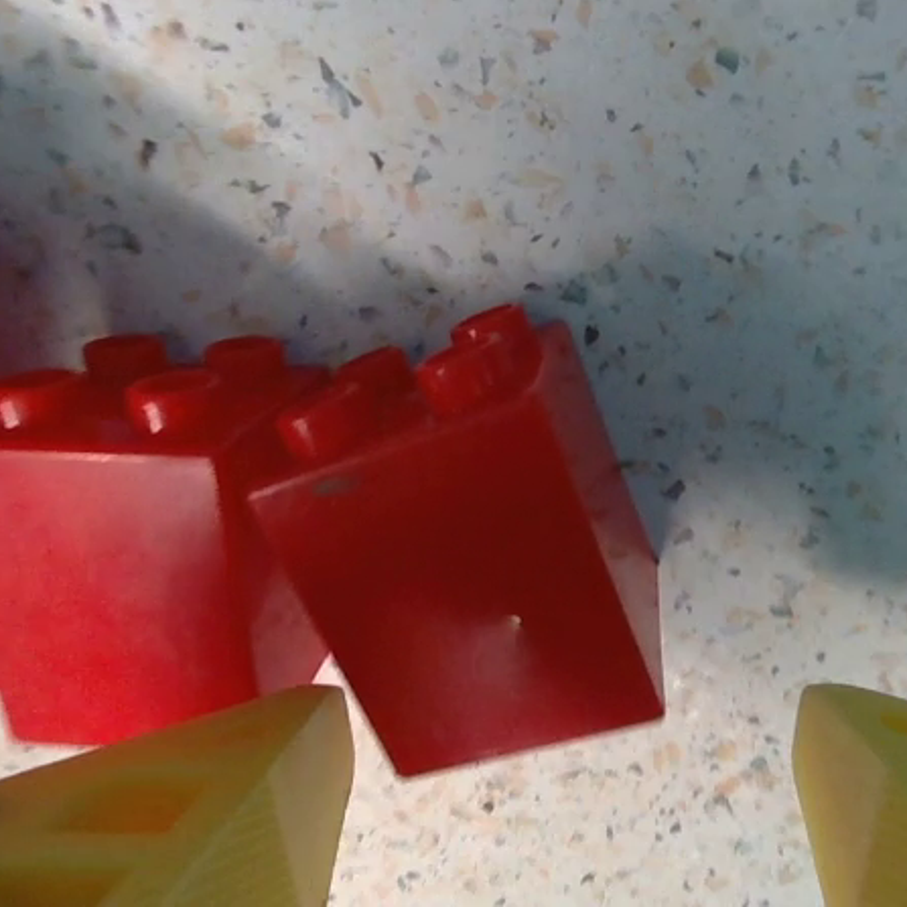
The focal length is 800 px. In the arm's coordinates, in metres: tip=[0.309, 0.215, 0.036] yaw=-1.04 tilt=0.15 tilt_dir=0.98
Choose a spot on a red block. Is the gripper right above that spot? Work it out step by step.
Red block: at (475, 563)
Going straight down, the gripper lands at: (570, 723)
Error right in the image ≈ -0.009 m
Error up in the image ≈ 0.025 m
Image right, in the arm's axes = (cos(yaw), sin(yaw)) = (cos(-1.04), sin(-1.04)) = (0.506, -0.862)
Image up, in the arm's axes = (-sin(yaw), cos(yaw)) = (0.862, 0.506)
Move = error right × image right + error up × image up = -0.009 × (0.506, -0.862) + 0.025 × (0.862, 0.506) = (0.017, 0.020) m
New position = tip + move = (0.309, 0.215) + (0.017, 0.020) = (0.326, 0.235) m
Length of the move = √(0.017² + 0.020²) = 0.026 m
Lined up (within 0.02 m)? 0.026 ≥ 0.02, so no
